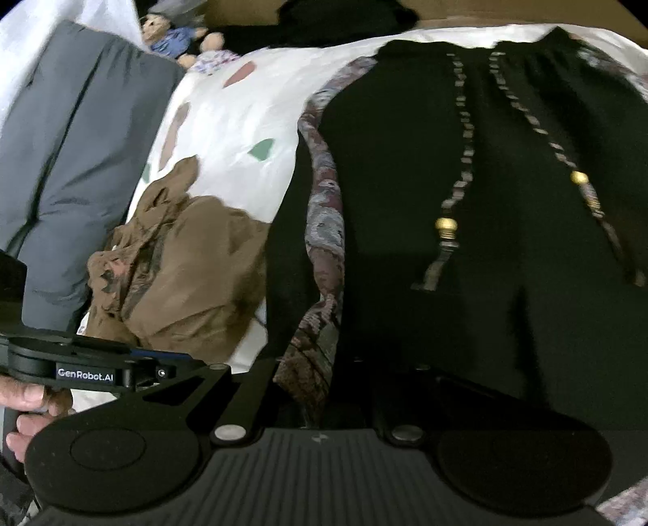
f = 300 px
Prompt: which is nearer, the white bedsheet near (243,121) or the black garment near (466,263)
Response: black garment

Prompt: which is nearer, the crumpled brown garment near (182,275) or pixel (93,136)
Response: crumpled brown garment near (182,275)

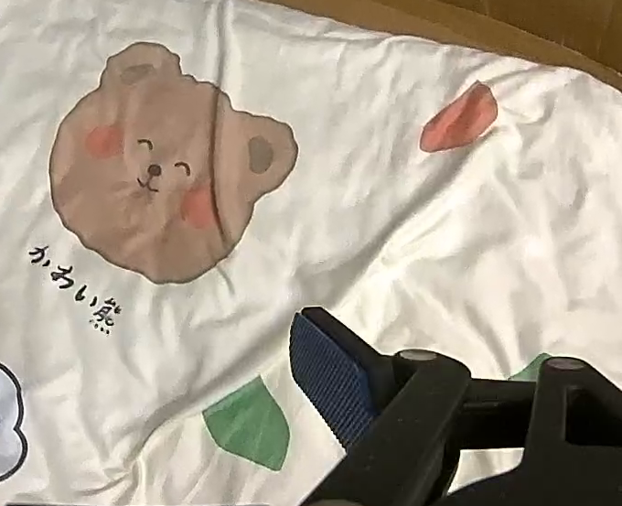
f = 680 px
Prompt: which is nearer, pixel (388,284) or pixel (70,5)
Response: pixel (388,284)

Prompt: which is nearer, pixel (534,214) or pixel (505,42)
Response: pixel (534,214)

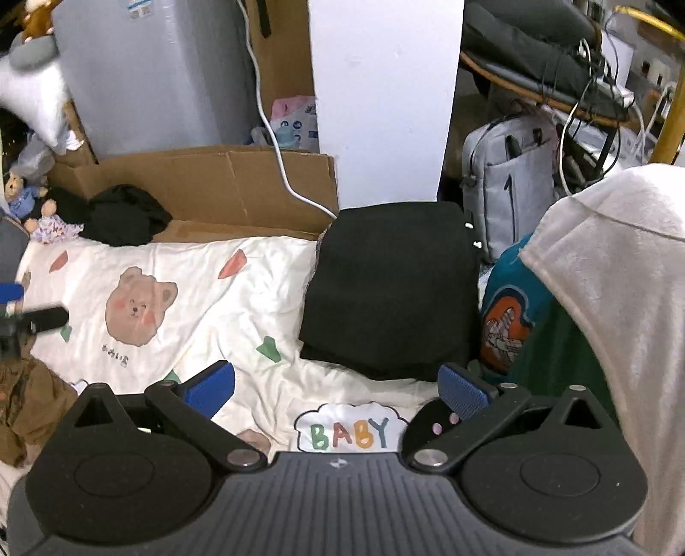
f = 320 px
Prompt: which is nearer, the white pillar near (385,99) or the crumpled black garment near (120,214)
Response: white pillar

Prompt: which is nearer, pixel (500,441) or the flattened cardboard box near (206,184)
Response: pixel (500,441)

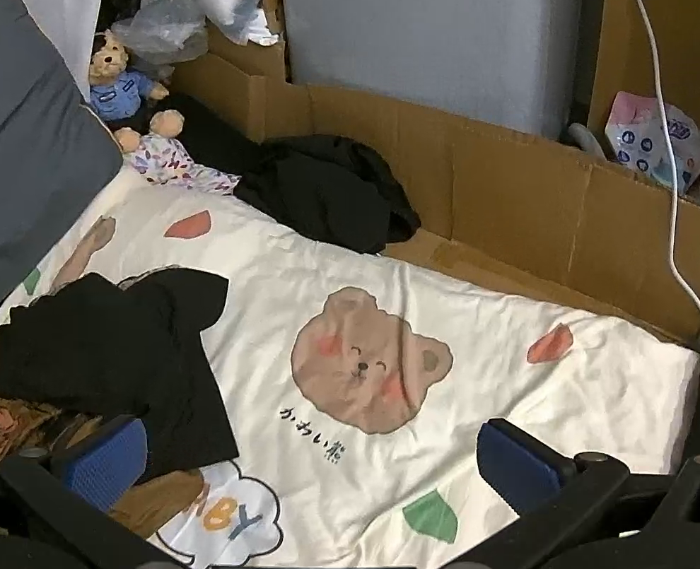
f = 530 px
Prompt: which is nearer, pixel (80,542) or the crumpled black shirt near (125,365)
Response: pixel (80,542)

